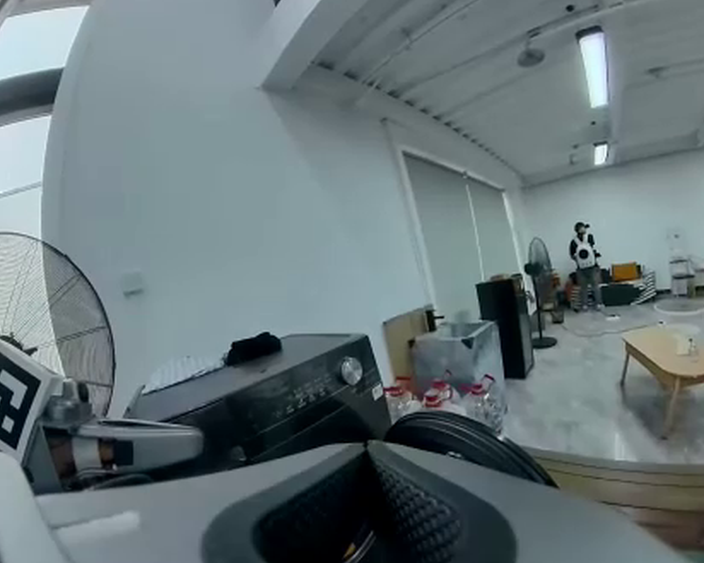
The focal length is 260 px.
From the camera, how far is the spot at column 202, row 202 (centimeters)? 118.9 cm
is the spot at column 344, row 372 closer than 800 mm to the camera yes
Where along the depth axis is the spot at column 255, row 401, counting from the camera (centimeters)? 45.0 cm
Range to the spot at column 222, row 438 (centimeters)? 39.2 cm
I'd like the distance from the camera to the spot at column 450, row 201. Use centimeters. 309.3 cm
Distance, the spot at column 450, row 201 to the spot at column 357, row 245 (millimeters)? 1929 mm
